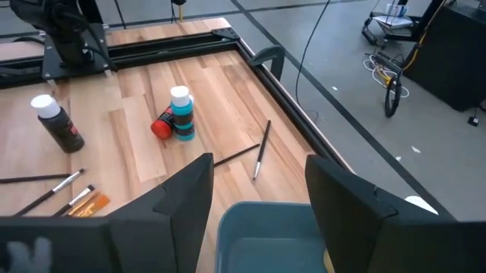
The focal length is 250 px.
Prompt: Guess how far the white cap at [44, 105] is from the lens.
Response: about 329 millimeters

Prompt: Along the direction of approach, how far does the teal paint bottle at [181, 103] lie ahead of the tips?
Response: about 267 millimeters

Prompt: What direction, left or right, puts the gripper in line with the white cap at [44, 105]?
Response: left

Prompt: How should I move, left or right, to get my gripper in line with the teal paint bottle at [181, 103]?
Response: left

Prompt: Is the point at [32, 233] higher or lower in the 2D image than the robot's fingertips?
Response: lower

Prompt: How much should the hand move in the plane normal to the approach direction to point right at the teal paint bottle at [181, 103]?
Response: left: 101 millimeters, down: 26 millimeters

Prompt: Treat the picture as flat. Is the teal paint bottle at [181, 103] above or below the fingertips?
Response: above

